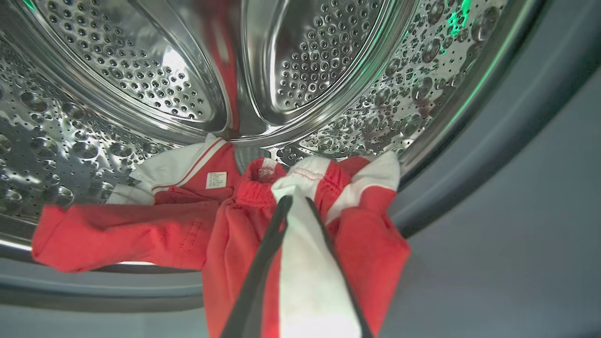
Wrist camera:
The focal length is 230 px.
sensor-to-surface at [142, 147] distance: 32cm
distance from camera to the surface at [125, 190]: 25cm
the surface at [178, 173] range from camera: 29cm
